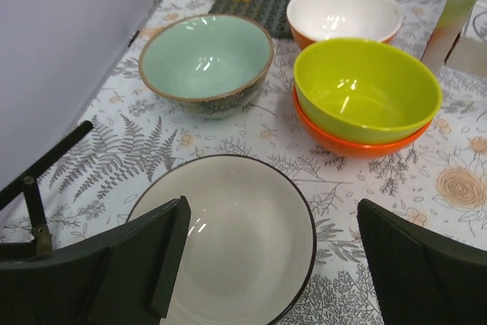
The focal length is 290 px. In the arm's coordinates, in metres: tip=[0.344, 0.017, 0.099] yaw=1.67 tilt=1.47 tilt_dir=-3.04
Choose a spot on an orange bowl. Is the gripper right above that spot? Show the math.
Orange bowl: pixel (344, 148)
Going straight down, the gripper lands at: (275, 251)
Error right in the image: about 0.051 m
Error up in the image: about 0.062 m
Image right, in the arm's axes = (cos(yaw), sin(yaw)) = (cos(1.67), sin(1.67)) = (-0.099, 0.995)
Image up, in the arm's axes = (-sin(yaw), cos(yaw)) = (-0.995, -0.099)
Move = error right * image right + error up * image up = 0.051 * (-0.099, 0.995) + 0.062 * (-0.995, -0.099) = (-0.067, 0.045) m
Target = tip + move = (0.344, 0.017) + (-0.067, 0.045) = (0.277, 0.062) m
Length of the move = sqrt((-0.067)^2 + 0.045^2) = 0.081 m
Lined up (within 0.02 m)? 0.081 >= 0.02, so no
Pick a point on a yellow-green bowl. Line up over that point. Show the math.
Yellow-green bowl: pixel (368, 89)
Going straight down, the gripper lands at: (275, 251)
Error right in the image: about 0.085 m
Error up in the image: about 0.140 m
Image right, in the arm's axes = (cos(yaw), sin(yaw)) = (cos(1.67), sin(1.67)) = (-0.099, 0.995)
Image up, in the arm's axes = (-sin(yaw), cos(yaw)) = (-0.995, -0.099)
Move = error right * image right + error up * image up = 0.085 * (-0.099, 0.995) + 0.140 * (-0.995, -0.099) = (-0.148, 0.071) m
Target = tip + move = (0.344, 0.017) + (-0.148, 0.071) = (0.196, 0.088) m
Length of the move = sqrt((-0.148)^2 + 0.071^2) = 0.164 m
Lined up to begin with (within 0.02 m)? 0.164 >= 0.02, so no
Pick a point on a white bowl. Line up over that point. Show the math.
White bowl: pixel (325, 19)
Going straight down, the gripper lands at: (275, 251)
Error right in the image: about 0.055 m
Error up in the image: about 0.251 m
Image right, in the arm's axes = (cos(yaw), sin(yaw)) = (cos(1.67), sin(1.67)) = (-0.099, 0.995)
Image up, in the arm's axes = (-sin(yaw), cos(yaw)) = (-0.995, -0.099)
Move = error right * image right + error up * image up = 0.055 * (-0.099, 0.995) + 0.251 * (-0.995, -0.099) = (-0.255, 0.030) m
Target = tip + move = (0.344, 0.017) + (-0.255, 0.030) = (0.089, 0.047) m
Length of the move = sqrt((-0.255)^2 + 0.030^2) = 0.257 m
Lined up to begin with (within 0.02 m)? 0.257 >= 0.02, so no
